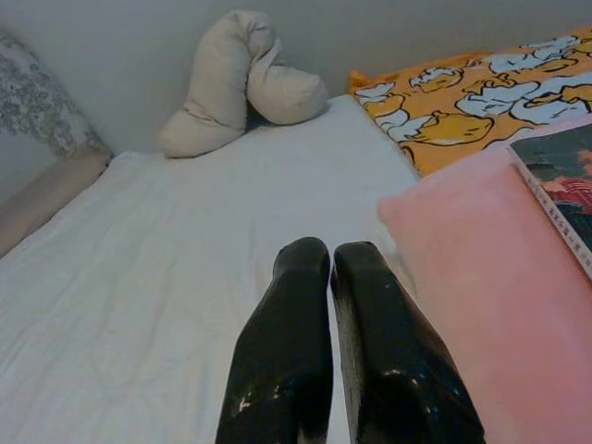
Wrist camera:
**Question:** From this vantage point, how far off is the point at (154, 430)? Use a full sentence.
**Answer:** In this image, the depth of the point at (154, 430) is roughly 31.2cm.

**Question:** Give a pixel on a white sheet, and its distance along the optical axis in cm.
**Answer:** (166, 278), 51.2cm

